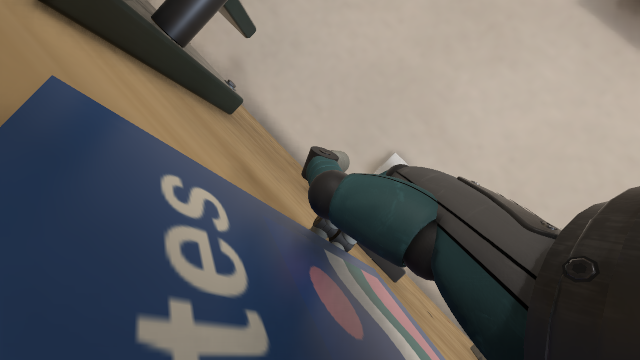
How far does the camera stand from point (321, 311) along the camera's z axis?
0.245ft

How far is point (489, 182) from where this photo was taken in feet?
1.856

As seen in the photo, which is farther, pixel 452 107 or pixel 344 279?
pixel 452 107

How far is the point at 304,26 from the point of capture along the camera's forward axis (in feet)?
2.089

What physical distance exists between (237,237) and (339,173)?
0.044 meters

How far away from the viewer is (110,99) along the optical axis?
0.401 ft

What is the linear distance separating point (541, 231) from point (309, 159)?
3.39 inches

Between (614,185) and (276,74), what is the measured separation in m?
0.755

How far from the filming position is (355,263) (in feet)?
0.519

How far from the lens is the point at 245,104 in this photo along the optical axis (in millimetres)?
649

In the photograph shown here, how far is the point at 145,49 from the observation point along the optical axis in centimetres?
20.5

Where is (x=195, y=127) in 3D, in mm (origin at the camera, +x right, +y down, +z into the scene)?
(-91, -38, 194)

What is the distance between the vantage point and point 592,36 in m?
0.550

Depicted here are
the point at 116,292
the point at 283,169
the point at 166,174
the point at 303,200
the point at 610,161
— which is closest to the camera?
the point at 116,292

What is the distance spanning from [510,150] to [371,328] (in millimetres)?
617

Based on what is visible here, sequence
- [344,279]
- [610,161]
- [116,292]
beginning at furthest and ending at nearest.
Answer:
[610,161] > [344,279] > [116,292]

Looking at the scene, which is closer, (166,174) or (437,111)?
(166,174)

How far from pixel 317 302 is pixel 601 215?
6.5 cm

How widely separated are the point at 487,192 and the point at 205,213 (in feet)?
0.249

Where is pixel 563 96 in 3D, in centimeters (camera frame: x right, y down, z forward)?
(50.8, -17.4, 55.3)

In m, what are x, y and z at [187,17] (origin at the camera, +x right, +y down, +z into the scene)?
(-0.112, -0.137, 0.224)

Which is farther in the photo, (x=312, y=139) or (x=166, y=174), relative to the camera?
(x=312, y=139)

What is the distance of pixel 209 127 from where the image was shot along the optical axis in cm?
22.6
